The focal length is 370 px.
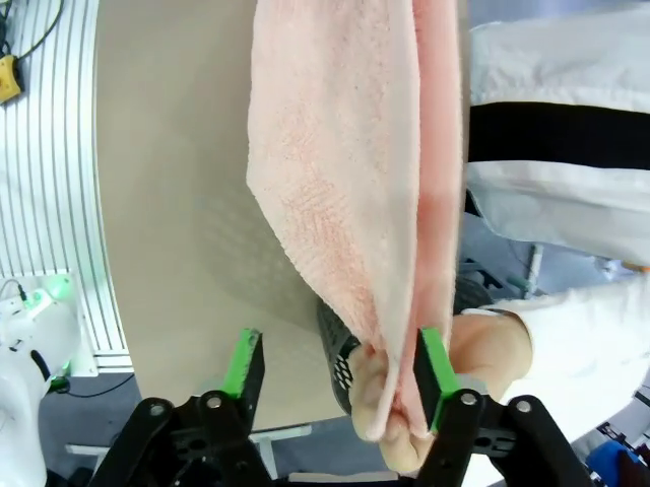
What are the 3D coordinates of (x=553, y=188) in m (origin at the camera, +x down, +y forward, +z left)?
(-0.085, 0.431, -0.310)

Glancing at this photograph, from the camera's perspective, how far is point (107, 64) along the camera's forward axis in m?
0.416

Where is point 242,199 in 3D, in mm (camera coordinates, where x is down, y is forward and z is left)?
(-74, 524, 122)

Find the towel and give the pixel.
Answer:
(335, 153)

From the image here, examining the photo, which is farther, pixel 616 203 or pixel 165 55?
pixel 165 55

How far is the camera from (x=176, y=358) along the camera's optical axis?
0.567 meters

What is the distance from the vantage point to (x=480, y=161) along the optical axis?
0.569 meters

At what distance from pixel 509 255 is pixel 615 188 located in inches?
63.39

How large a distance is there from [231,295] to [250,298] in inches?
1.23

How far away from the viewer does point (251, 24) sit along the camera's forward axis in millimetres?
453

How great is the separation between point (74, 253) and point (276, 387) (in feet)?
1.539

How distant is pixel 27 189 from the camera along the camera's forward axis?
0.540m

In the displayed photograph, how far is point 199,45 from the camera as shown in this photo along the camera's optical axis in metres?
0.444

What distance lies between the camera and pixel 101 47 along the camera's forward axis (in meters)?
0.404

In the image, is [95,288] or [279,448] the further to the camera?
[279,448]

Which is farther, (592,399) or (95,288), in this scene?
(592,399)

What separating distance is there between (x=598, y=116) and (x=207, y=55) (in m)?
0.528

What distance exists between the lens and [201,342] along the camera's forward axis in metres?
0.570
